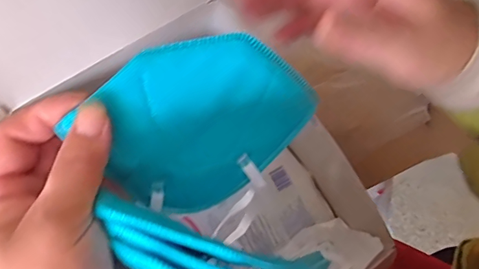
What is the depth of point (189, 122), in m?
0.249
